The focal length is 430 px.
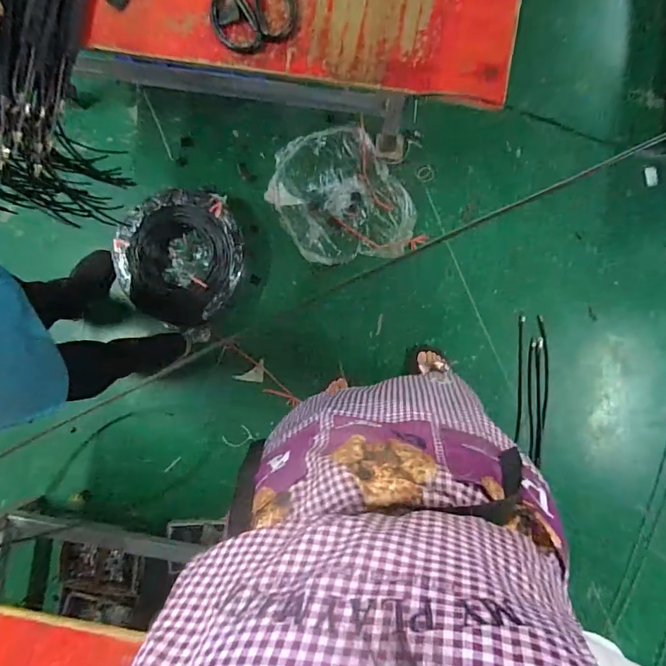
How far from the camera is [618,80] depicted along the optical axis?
4.041ft

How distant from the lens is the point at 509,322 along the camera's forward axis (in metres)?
1.303

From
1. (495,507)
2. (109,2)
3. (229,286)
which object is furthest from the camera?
(229,286)

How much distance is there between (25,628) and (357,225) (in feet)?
3.736

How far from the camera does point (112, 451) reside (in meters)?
1.355

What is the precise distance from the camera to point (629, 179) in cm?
125.2

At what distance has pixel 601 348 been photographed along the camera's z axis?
4.204 feet

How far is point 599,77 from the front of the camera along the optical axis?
1.256 metres

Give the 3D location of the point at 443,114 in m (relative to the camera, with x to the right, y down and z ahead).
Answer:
(0.324, -0.639, 1.270)

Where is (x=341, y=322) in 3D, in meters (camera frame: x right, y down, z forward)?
(0.025, -0.032, 1.339)

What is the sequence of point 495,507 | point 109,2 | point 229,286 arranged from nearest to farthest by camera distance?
1. point 495,507
2. point 109,2
3. point 229,286

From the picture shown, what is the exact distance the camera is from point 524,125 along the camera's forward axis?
49.49 inches

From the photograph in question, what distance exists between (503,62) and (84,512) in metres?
1.563

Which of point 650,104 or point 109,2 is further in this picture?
point 650,104

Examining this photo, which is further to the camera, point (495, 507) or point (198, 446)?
point (198, 446)

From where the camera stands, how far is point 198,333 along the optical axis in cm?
131.5

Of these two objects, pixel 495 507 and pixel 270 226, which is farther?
pixel 270 226

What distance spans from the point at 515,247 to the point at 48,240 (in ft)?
4.823

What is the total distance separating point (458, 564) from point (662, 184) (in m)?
1.420

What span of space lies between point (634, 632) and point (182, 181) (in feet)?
6.367

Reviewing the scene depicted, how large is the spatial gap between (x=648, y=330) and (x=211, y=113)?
1450 millimetres

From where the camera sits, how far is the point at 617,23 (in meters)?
1.215

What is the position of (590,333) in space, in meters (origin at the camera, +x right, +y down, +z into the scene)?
(0.766, 0.001, 1.288)
